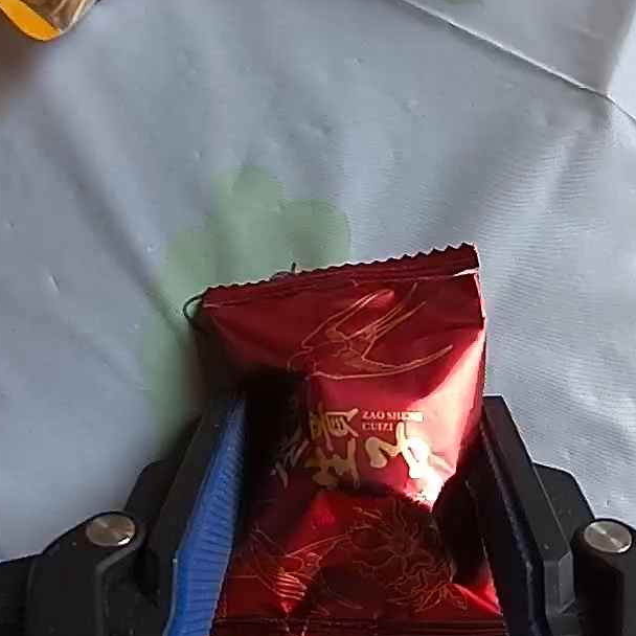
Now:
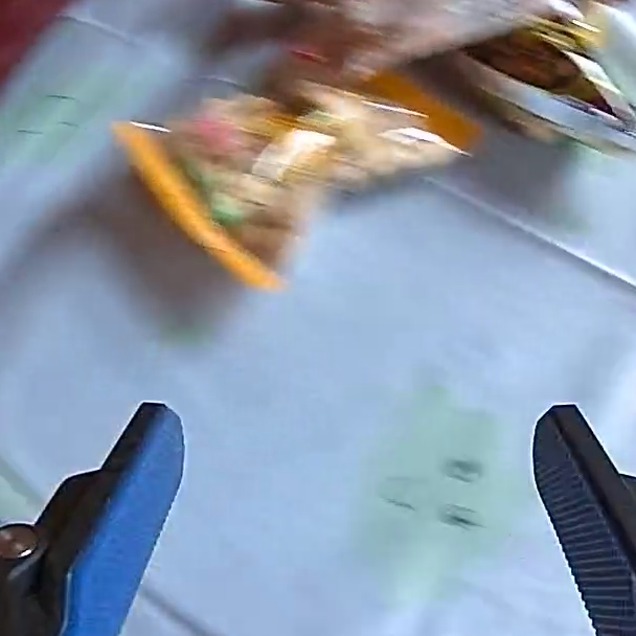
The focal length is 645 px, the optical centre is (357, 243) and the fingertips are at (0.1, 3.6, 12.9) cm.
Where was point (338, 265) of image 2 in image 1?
[152, 29]
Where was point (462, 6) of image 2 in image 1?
out of view
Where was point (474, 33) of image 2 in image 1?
out of view
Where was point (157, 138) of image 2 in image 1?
out of view
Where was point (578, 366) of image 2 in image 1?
[462, 162]
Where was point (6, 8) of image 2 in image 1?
out of view
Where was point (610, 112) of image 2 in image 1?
out of view
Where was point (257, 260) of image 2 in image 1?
[45, 16]
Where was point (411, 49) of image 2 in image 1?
out of view
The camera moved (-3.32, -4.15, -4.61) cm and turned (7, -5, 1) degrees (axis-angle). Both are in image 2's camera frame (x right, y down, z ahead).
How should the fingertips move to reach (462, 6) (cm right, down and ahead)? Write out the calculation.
In image 1: out of view, so can't triangulate
Depth by eye ≈ 20.7 cm
Right of the camera ≈ 3.6 cm
Down from the camera ≈ -8.0 cm
Offset = (right, down, depth) − fingertips = (3.6, -8.0, 20.7) − (0.1, 3.6, 12.9) = (3.5, -11.6, 7.8) cm
Between the fingers? no
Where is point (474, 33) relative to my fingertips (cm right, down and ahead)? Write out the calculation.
In image 1: out of view, so can't triangulate
Depth by eye ≈ 21.4 cm
Right of the camera ≈ 4.1 cm
Down from the camera ≈ -7.3 cm
Offset = (right, down, depth) − fingertips = (4.1, -7.3, 21.4) − (0.1, 3.6, 12.9) = (4.0, -10.9, 8.5) cm
Between the fingers? no
